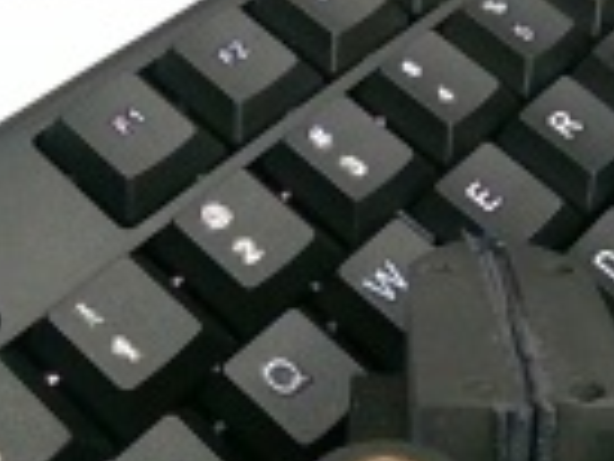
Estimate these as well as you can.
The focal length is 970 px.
(1) Is it the spot at pixel (82, 449) or the spot at pixel (535, 154) that's farther from the camera?
Solution: the spot at pixel (535, 154)
(2) Quick one: depth of the spot at pixel (463, 234)?
Solution: 0.128 metres
(3) Give the depth of the spot at pixel (150, 252) relative to the camera.
Solution: 0.124 metres
(4) Along the viewing direction, how far away is the spot at pixel (504, 199)?
Solution: 0.128 metres
